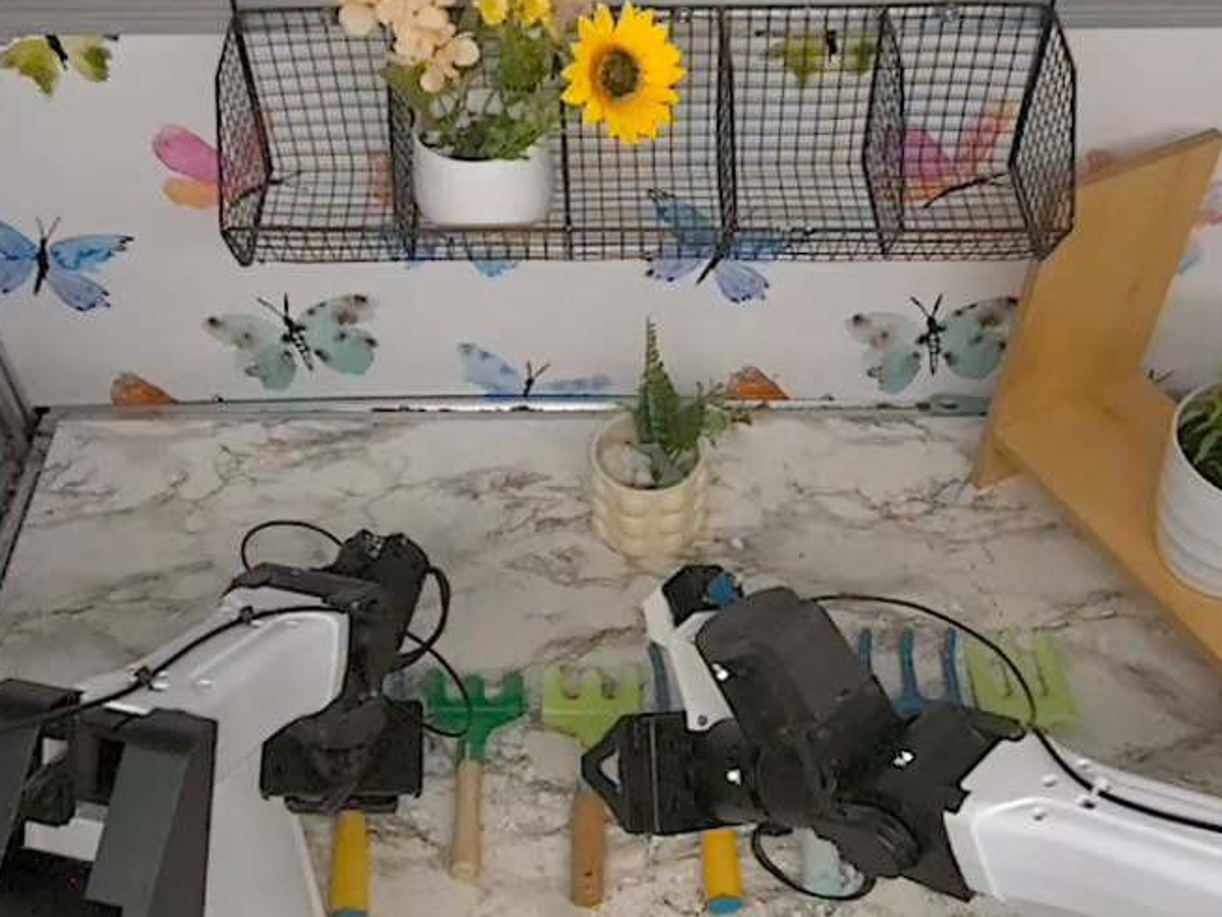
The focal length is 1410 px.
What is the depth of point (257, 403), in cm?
127.4
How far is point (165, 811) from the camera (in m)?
0.529
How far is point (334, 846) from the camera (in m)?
0.968
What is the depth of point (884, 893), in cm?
95.6
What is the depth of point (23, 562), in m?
1.140
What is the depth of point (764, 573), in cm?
112.9
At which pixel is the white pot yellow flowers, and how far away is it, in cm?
(489, 66), 88.2 cm
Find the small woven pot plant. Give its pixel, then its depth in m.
(648, 468), 1.122 m
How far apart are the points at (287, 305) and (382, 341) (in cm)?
8.8
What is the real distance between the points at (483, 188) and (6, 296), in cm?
47.4
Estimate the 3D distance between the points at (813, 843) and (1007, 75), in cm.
54.5
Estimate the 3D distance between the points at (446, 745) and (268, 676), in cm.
37.3
